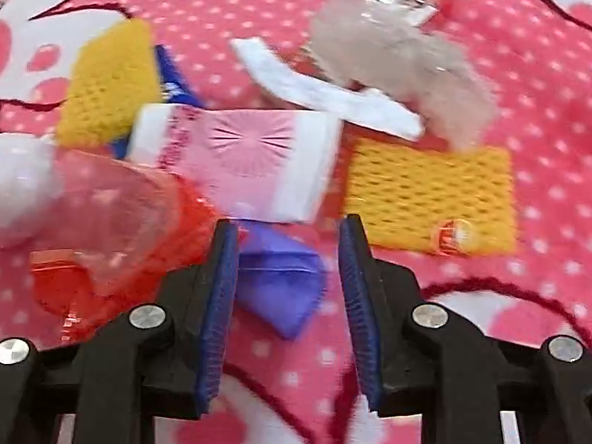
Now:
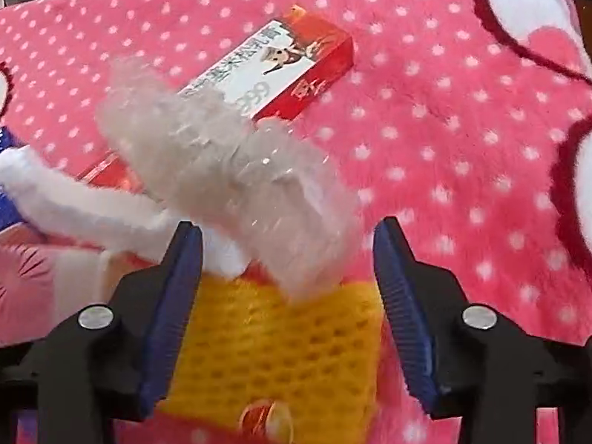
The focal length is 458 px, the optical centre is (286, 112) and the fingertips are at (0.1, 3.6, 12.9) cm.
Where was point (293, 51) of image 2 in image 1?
[417, 0]
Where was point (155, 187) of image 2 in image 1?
[360, 71]
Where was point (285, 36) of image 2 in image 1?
out of view
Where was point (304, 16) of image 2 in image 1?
out of view
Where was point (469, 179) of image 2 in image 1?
[544, 91]
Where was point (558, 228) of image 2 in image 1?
out of view
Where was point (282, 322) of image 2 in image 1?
[453, 168]
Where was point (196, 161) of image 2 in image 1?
[399, 53]
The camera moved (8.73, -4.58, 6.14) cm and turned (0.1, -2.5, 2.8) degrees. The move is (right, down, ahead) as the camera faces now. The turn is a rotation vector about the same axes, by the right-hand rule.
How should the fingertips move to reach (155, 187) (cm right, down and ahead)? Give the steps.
In image 1: (360, 71)
Lens distortion: small
Corrected for the turn = (360, 71) rotated by (-0.1, 2.5, -2.8) degrees = (379, 67)
Parallax in x = 379 - 155 = 224 px
Pixels from centre = 379 - 286 = 93 px
Depth = (focal length · move right - pixels from centre · move ahead) / parallax = (458 · 8.73 - 93 · 6.14) / 224 = (3998.34 - 571.02) / 224 = 3427.32 / 224 = 15.3 cm
Right of the camera ≈ -4.6 cm
Down from the camera ≈ 2.6 cm
From the fingertips = (right, down, depth) - fingertips = (-4.6, 2.6, 15.3) - (0.1, 3.6, 12.9) = (-4.7, -1.0, 2.4) cm
Between the fingers? no
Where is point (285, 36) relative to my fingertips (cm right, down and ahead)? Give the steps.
In image 1: out of view, so can't triangulate
Depth ≈ 21.2 cm
Right of the camera = (x - centre x) · depth / focal length = (285 - 286) · 21.2 / 458 = 0.0 cm
Down from the camera = (y - centre y) · depth / focal length = (36 - 112) · 21.2 / 458 = -3.5 cm
From the fingertips = (right, down, depth) - fingertips = (0.0, -3.5, 21.2) - (0.1, 3.6, 12.9) = (-0.1, -7.1, 8.3) cm
Between the fingers? no
